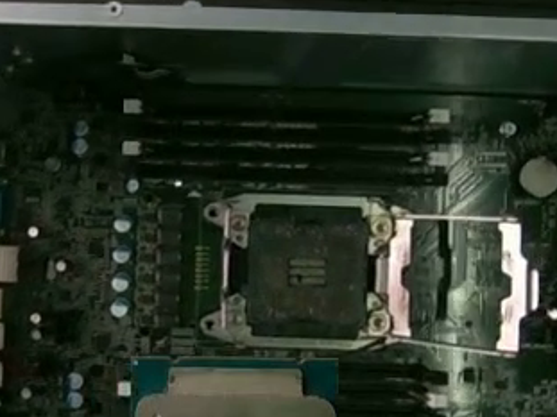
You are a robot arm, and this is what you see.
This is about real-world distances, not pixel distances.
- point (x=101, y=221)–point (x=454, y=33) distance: 20 cm
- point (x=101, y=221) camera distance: 35 cm
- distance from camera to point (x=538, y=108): 37 cm
